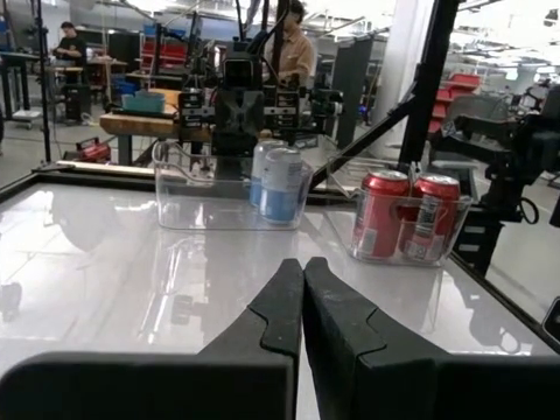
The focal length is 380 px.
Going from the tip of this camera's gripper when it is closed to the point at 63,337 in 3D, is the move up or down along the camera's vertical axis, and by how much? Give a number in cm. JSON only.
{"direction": "down", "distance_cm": 9.7}

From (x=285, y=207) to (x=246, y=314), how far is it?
0.573 meters

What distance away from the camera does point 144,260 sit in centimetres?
48.6

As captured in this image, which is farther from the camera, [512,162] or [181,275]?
[512,162]

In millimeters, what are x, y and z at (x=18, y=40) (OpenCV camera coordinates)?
(-2911, -1887, 4096)

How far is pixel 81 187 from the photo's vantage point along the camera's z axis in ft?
2.380

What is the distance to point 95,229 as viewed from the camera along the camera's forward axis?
55.9cm

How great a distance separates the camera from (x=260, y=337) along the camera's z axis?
0.206 feet

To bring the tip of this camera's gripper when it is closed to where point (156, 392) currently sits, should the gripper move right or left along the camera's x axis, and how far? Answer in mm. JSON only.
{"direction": "left", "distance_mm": 19}

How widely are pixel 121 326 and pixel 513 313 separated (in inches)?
18.07

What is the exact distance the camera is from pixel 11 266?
1.433 ft

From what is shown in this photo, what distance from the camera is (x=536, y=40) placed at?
4136 mm

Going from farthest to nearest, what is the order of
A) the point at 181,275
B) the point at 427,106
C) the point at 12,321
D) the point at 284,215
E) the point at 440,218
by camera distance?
the point at 427,106
the point at 284,215
the point at 440,218
the point at 181,275
the point at 12,321

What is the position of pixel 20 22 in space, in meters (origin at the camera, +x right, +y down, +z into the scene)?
(-2.837, -2.047, 4.030)

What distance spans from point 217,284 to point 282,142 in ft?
1.018

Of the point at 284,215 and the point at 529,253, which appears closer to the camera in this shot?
the point at 284,215

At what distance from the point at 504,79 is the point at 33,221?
5.054 meters

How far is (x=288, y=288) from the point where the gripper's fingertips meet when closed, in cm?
2.5

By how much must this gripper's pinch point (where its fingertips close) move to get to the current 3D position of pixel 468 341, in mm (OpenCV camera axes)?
(194, 120, 295)

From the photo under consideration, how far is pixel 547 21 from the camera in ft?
13.274

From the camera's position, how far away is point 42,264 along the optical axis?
0.451 m

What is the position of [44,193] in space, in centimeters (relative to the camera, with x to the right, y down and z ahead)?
(-42.5, -3.1, 66.9)

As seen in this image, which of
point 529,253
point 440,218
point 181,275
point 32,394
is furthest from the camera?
point 529,253

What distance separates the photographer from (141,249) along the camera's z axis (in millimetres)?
516

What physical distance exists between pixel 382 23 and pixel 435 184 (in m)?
4.493

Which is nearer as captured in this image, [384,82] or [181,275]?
[181,275]

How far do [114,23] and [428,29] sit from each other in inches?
179.29
